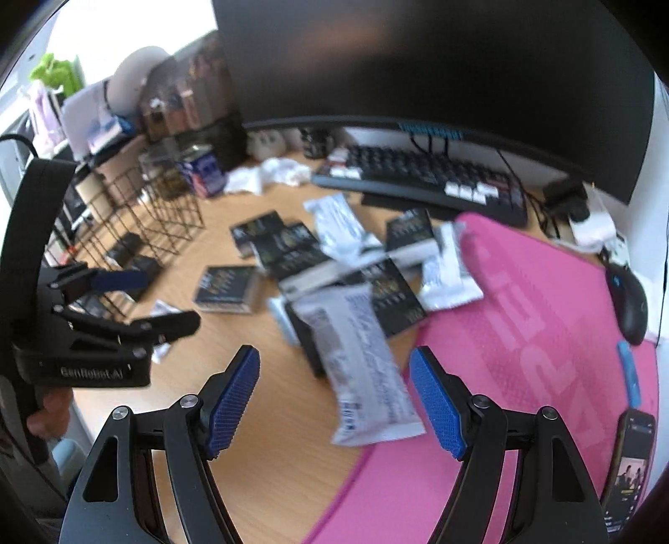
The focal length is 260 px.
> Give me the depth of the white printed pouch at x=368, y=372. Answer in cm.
13.6cm
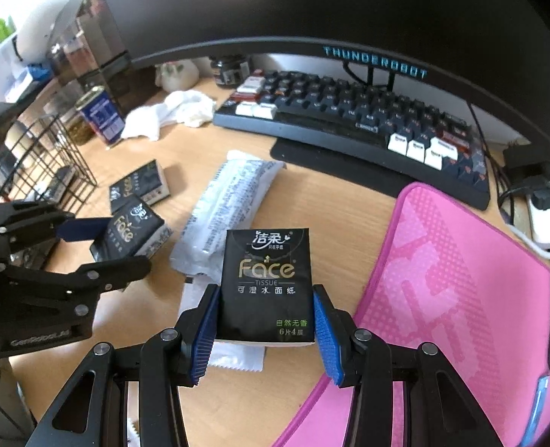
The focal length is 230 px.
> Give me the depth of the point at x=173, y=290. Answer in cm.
15.5cm
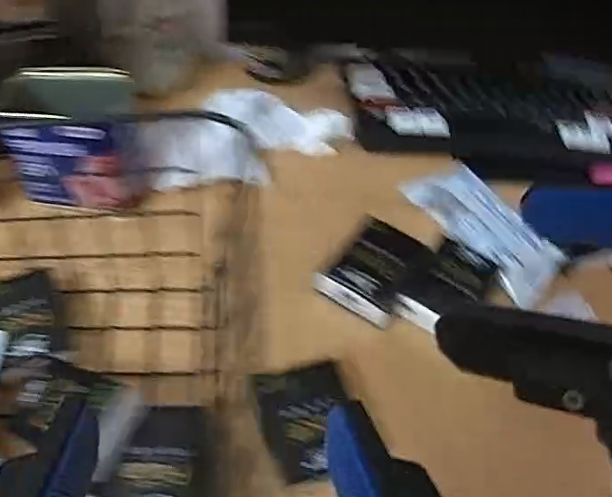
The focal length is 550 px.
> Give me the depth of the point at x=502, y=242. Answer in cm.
34.2cm
